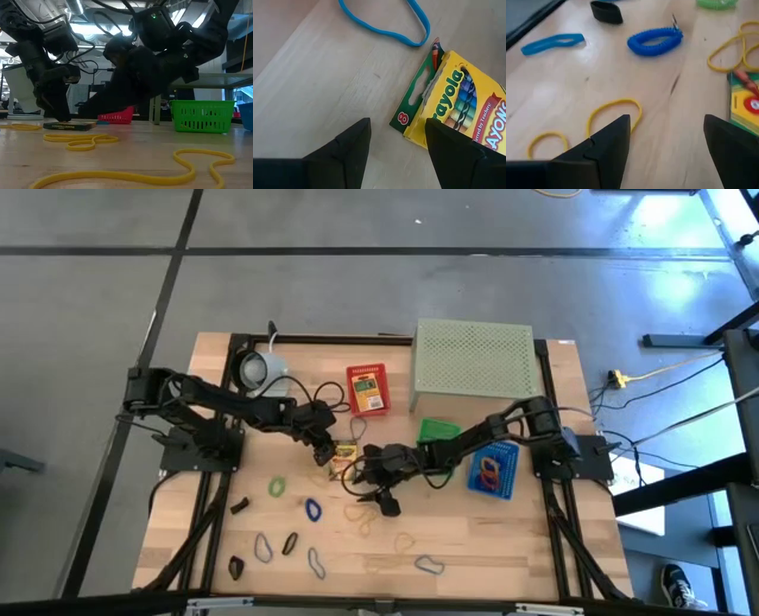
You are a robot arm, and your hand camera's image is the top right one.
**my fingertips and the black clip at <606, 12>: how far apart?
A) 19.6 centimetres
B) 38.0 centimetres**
A

